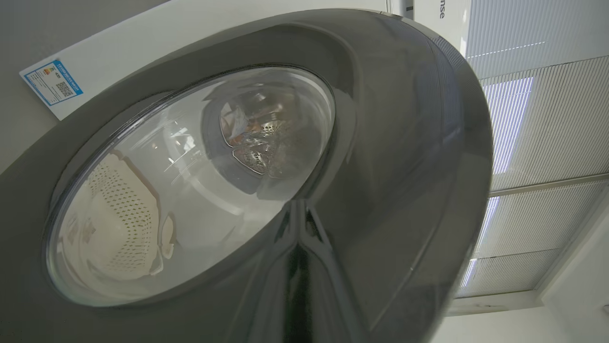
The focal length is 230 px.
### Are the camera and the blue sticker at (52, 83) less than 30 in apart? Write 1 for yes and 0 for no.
1

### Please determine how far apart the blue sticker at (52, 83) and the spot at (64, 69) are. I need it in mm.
About 53 mm.

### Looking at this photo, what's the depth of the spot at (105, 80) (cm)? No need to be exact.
About 41 cm.

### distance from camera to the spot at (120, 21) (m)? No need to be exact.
About 0.35 m.

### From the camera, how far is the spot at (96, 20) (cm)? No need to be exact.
About 35 cm.

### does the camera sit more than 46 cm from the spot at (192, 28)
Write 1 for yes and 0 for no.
0

